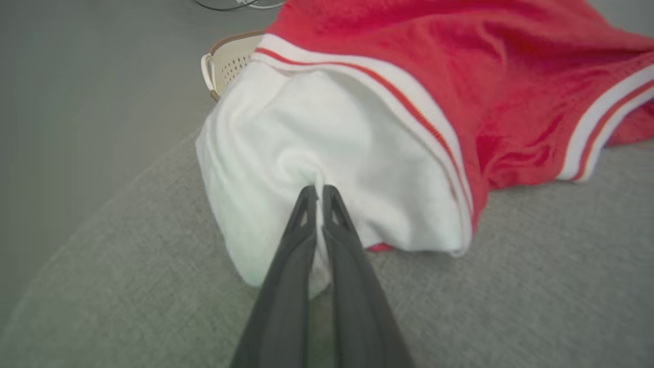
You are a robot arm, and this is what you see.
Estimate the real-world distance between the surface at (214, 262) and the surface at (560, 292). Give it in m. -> Close to 0.158 m.
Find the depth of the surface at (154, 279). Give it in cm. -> Looks like 12.0 cm.
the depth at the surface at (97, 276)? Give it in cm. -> That's 12.0 cm.
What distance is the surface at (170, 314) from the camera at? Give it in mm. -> 112 mm.
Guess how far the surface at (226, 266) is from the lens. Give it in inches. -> The camera is 4.8 in from the surface at (226, 266).
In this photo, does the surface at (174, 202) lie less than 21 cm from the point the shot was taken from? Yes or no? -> yes
